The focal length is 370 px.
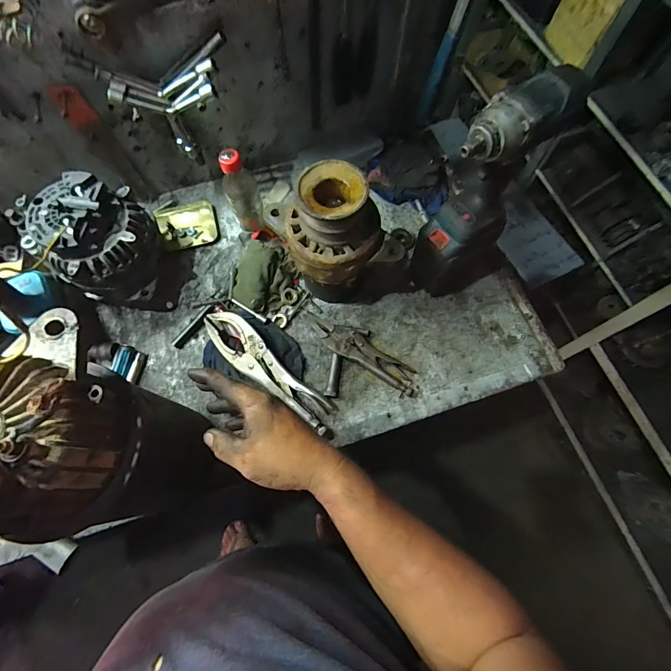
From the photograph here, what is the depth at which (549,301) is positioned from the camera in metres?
1.495

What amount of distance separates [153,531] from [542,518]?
1.506m

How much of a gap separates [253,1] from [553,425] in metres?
1.540

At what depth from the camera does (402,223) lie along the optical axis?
71.6 centimetres

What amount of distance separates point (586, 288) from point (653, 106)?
1.816 feet

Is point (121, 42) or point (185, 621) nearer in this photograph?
point (185, 621)

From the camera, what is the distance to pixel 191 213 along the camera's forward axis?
2.367 ft

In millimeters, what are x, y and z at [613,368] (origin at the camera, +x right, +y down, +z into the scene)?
(816, 96, 1082)

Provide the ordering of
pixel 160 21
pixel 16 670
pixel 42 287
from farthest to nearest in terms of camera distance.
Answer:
pixel 16 670, pixel 42 287, pixel 160 21

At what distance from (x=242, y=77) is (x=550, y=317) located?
1428mm

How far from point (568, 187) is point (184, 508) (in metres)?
1.789

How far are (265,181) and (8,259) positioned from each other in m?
0.474

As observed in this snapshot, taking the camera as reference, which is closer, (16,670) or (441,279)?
(441,279)

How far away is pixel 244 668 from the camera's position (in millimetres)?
246

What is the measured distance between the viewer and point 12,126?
556mm

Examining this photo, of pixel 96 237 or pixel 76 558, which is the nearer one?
pixel 96 237

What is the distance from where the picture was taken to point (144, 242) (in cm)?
56.8

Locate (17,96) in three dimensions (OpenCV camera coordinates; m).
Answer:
(-0.447, -0.336, 0.519)

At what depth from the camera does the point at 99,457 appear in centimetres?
31.0

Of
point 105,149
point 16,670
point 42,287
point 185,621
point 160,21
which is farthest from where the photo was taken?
point 16,670

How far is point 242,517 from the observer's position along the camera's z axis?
4.576ft

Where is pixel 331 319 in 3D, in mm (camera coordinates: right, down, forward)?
(-8, -28, 647)

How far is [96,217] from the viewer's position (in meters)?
0.540
